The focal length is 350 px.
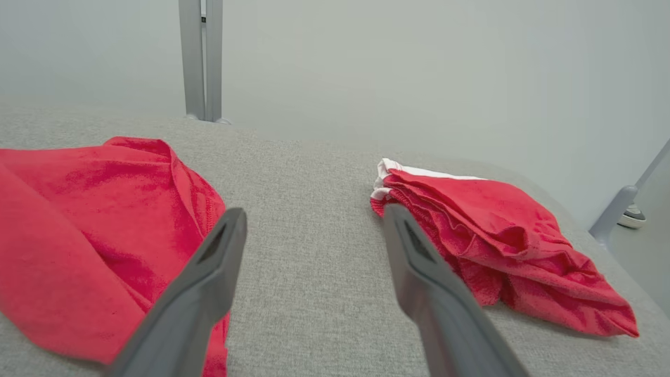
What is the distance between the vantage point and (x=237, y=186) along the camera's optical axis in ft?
0.994

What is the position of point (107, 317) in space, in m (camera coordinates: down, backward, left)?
(0.062, -0.154, 0.108)

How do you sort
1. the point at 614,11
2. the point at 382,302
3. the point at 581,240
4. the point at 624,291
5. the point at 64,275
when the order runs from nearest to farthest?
the point at 64,275 < the point at 382,302 < the point at 624,291 < the point at 581,240 < the point at 614,11

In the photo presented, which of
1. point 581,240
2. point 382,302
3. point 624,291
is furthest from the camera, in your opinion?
point 581,240

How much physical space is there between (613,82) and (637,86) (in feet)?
0.170

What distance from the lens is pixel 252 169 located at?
0.334 m

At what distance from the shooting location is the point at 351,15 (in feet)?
2.049

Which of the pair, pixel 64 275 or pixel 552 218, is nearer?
pixel 64 275

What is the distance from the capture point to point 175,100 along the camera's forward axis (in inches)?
27.32

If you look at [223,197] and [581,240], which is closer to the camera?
[223,197]

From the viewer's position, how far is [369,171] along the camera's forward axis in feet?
1.252

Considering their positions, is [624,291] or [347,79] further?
[347,79]

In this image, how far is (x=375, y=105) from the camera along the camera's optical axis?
71.9 cm

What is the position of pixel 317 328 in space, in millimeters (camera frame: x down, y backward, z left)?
(84, -208, 11)

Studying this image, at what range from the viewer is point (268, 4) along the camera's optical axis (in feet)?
1.996

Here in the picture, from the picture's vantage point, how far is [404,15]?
62.9 cm

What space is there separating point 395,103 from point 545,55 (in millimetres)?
286

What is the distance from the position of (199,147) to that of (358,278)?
0.218 metres

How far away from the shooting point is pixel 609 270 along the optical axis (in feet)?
1.092

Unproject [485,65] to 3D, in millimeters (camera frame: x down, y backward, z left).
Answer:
(-234, -684, -285)

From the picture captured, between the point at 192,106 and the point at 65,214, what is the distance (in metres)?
0.554

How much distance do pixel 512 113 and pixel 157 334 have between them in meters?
0.804

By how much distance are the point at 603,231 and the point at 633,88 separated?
0.363 m
